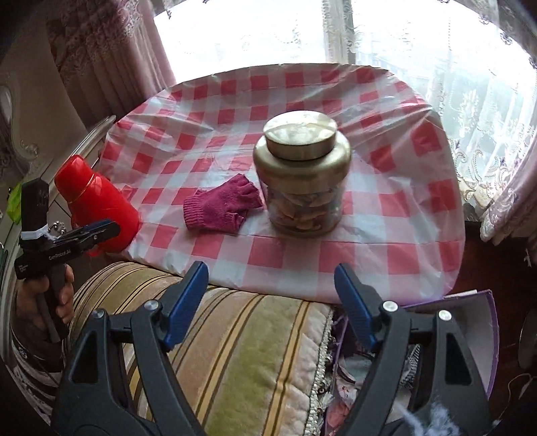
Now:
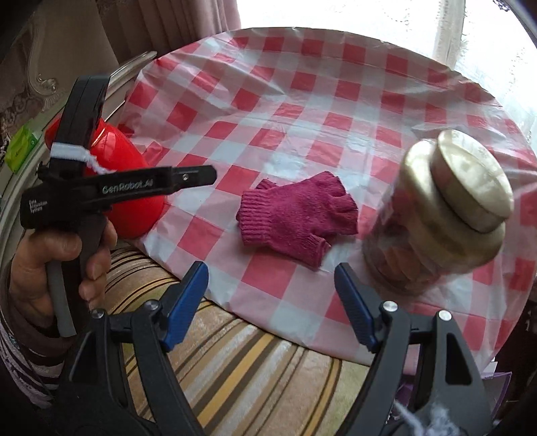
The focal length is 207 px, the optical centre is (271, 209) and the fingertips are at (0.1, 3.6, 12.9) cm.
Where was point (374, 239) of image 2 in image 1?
[268, 205]
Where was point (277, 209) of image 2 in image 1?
[205, 203]
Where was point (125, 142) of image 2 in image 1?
[108, 183]
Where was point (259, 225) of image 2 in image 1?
[195, 215]
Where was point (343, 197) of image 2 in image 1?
[246, 185]
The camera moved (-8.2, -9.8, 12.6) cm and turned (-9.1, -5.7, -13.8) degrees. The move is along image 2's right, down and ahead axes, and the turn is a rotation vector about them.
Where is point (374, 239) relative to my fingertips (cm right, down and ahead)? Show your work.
In image 1: (268, 205)
Lens distortion: too large to triangulate
Depth by eye ≈ 21.8 cm
Right of the camera ≈ 12.0 cm
Down from the camera ≈ 3.5 cm
Offset = (right, down, depth) - fingertips = (12.0, 3.5, 21.8) - (0.1, 3.6, 12.9) = (11.9, -0.1, 8.9) cm
Would closing now pinch that exact spot? no
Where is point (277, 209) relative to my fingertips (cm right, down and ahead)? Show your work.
In image 1: (205, 203)
Lens distortion: small
Without the rotation = (205, 203) rotated by (9.1, 5.7, 13.8) degrees = (233, 157)
Disparity in y = 157 - 209 = -52 px
Pixels from centre = 157 - 209 = -52 px
Depth = (focal length × move down - pixels from centre × move ahead) / disparity = (207 × (-9.8) - (-52) × 12.6) / (-52) = (-2028.6 - (-655.2)) / (-52) = -1373.4 / (-52) = 26.4 cm
Right of the camera = (x - centre x) × depth / focal length = (277 - 271) × 26.4 / 207 = 0.8 cm
Down from the camera = (y - centre y) × depth / focal length = (209 - 209) × 26.4 / 207 = 0.0 cm
Offset = (right, down, depth) - fingertips = (0.8, 0.0, 26.4) - (0.1, 3.6, 12.9) = (0.7, -3.6, 13.5) cm
Would closing now pinch that exact spot? no
